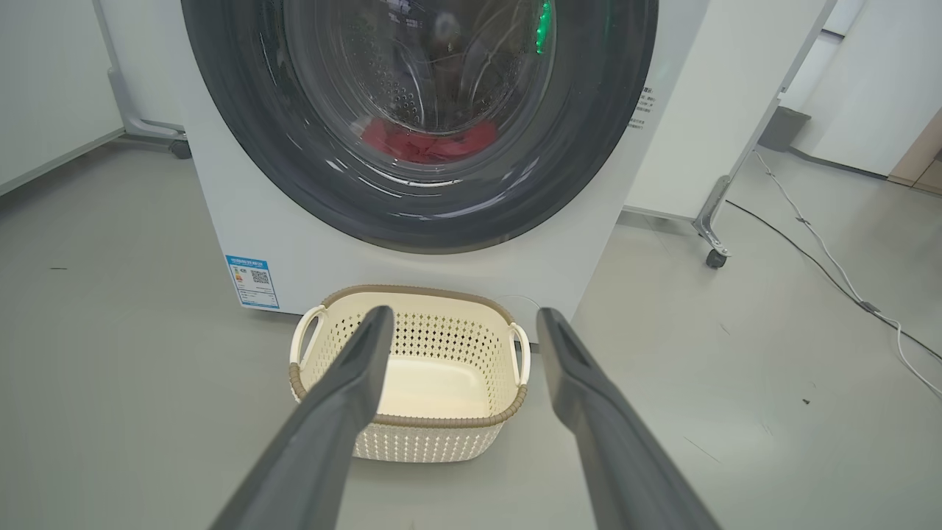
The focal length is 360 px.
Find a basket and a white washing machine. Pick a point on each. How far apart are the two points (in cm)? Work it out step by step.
Basket: at (452, 396), depth ~ 60.2 cm
White washing machine: at (420, 140), depth ~ 49.7 cm
Offset in the image plane ~ 38.8 cm
Depth offset = 60.2 - 49.7 = 10.5 cm
Total distance = sqrt(offset in the image plane**2 + depth offset**2) = sqrt(38.8**2 + 10.5**2) = 40.2 cm
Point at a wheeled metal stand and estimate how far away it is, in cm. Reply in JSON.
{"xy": [717, 255], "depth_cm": 109.5}
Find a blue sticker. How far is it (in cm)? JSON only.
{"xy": [250, 273], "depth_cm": 58.4}
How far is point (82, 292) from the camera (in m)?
0.630
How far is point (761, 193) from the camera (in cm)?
180.8
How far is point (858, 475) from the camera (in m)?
0.607
